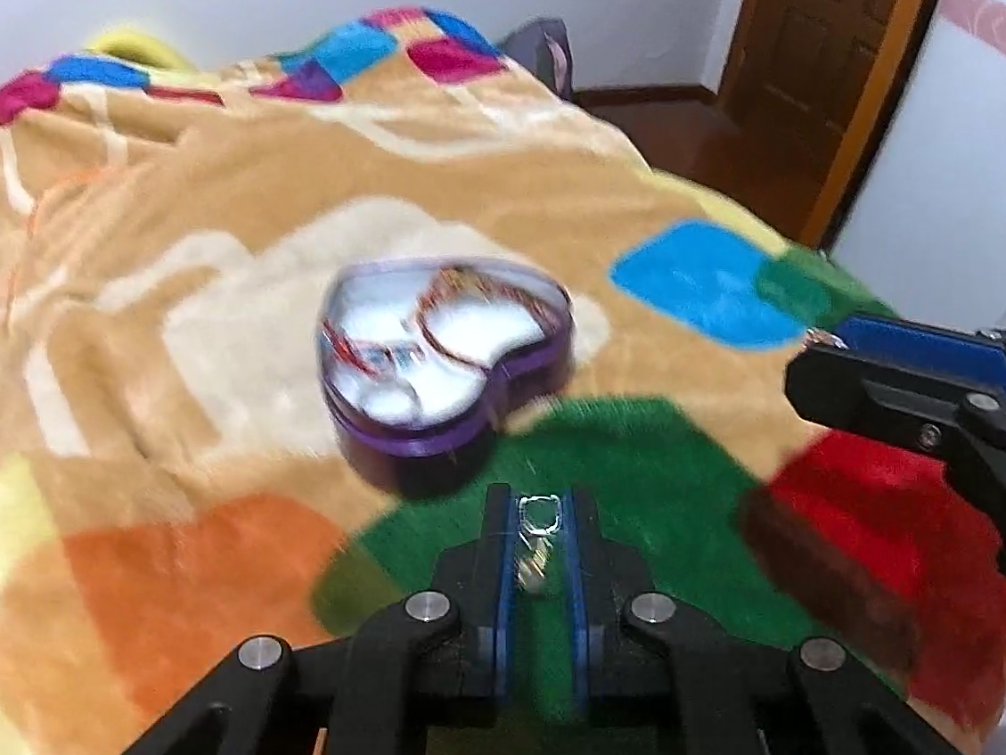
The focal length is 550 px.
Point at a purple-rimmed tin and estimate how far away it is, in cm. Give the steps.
Pixel: (431, 349)
Endpoints: (322, 383), (571, 365)
Size in the image = √((571 − 322)² + (383 − 365)²) = 250 px
Physical size ≈ 9.2 cm
Depth = focal length × physical size / size in the image = 550 × 9.2 / 250 = 20.2 cm
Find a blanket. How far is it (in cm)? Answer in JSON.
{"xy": [139, 495], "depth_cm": 14.5}
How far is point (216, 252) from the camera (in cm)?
24.8
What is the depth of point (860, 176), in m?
1.02
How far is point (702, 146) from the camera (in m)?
1.79
